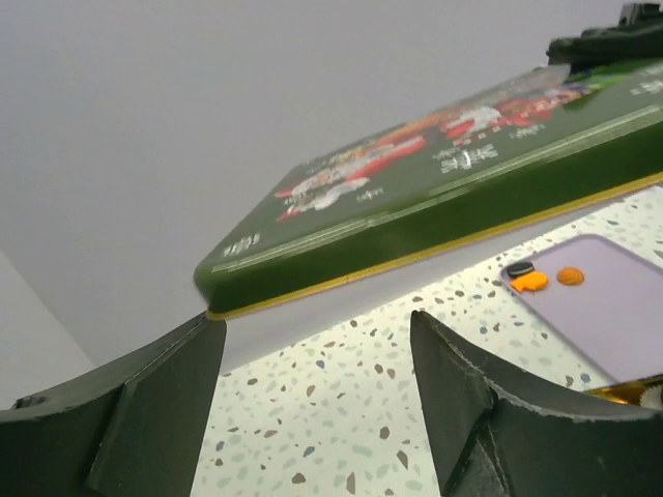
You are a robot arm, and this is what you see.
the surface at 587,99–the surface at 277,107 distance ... 49 centimeters
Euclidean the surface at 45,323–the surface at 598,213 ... 102 centimeters
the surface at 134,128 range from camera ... 52 centimeters
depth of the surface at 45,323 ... 58 centimeters
